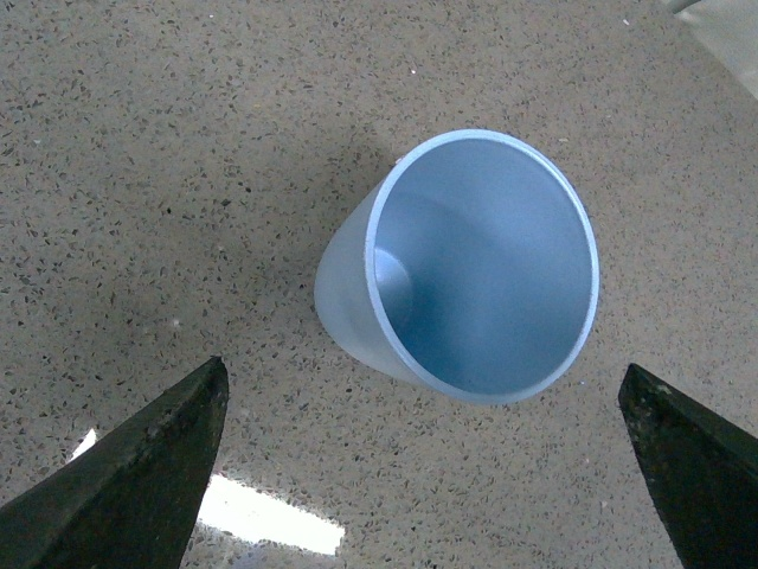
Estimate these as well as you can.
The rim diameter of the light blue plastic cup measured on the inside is 7.2 cm.
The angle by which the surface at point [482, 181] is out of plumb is 1°.
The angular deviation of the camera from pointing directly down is 24°.
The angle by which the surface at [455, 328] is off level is 85°.
